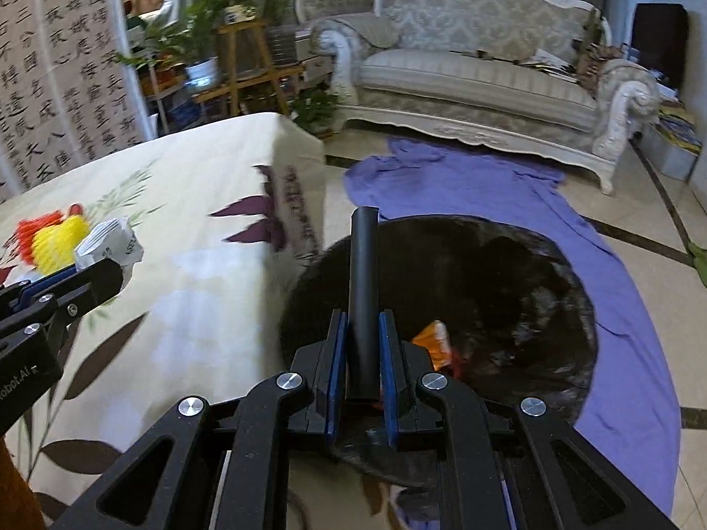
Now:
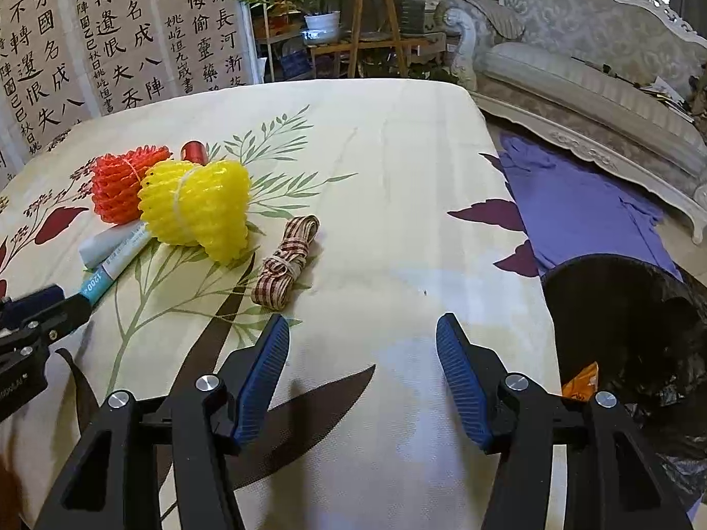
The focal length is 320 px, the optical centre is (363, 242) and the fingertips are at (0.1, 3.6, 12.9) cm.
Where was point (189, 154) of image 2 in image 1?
[72, 214]
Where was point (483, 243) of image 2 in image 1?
[224, 229]
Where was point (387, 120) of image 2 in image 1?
[201, 158]
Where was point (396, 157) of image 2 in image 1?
[195, 184]
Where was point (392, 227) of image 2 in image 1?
[174, 232]
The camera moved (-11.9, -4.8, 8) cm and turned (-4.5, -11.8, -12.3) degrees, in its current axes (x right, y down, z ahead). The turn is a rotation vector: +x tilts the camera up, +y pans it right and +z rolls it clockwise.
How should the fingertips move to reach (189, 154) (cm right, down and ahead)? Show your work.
In image 1: (72, 214)
Lens distortion: too large to triangulate
Estimated depth: about 22.2 cm
Right of the camera: about -14.0 cm
Down from the camera: about -7.0 cm
From the fingertips = (right, down, depth) - fingertips = (-14.0, -7.0, 22.2) - (0.1, 3.6, 12.9) = (-14.1, -10.6, 9.3) cm
Between the fingers? no
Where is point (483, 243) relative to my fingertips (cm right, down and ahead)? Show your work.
In image 1: (224, 229)
Lens distortion: too large to triangulate
Estimated depth: about 17.0 cm
Right of the camera: about 6.7 cm
Down from the camera: about 0.1 cm
From the fingertips = (right, down, depth) - fingertips = (6.7, 0.1, 17.0) - (0.1, 3.6, 12.9) = (6.6, -3.5, 4.1) cm
Between the fingers? no
